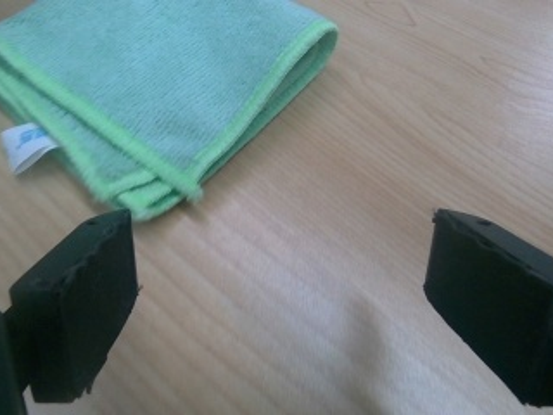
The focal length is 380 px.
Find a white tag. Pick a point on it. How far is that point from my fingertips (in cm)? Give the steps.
Where the fingertips would meet: pixel (277, 229), depth ≈ 11.2 cm
White tag: pixel (28, 142), depth ≈ 15.2 cm
Forward = object depth - fingertip depth = 15.2 - 11.2 = 4.0 cm
Right of the fingertips ≈ -9.8 cm
Down from the fingertips ≈ -3.3 cm
Straight-line distance = sqrt(forward^2 + right^2 + down^2) = sqrt(4.0^2 + (-9.8)^2 + (-3.3)^2) = 11.1 cm
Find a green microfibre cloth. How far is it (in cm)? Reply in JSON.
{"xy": [152, 82], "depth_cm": 16.3}
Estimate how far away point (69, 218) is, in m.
0.153
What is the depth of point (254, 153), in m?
0.165
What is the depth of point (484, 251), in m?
0.077
